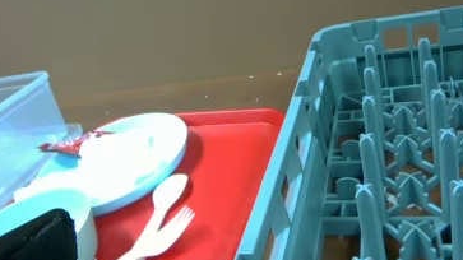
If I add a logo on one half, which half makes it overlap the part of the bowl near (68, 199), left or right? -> left
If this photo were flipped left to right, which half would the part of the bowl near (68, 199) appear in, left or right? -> right
